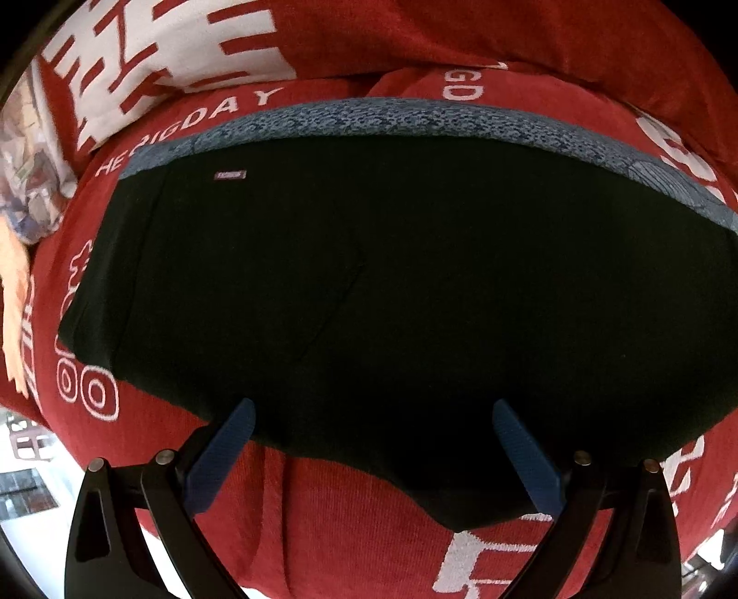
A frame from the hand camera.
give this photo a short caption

dark cloth on red printed fabric

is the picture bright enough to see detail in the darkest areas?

not really, the darkest areas are so dim that most of the detail is lost.

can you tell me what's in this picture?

a gripper's two fingers reach in over a black piece of cloth with a grey-blue patterned band, lying on red fabric printed with white letters and shapes.

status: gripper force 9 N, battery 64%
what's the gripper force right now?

the gripper force is 9 N.

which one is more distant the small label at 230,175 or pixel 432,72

pixel 432,72

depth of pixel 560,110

5.5 inches

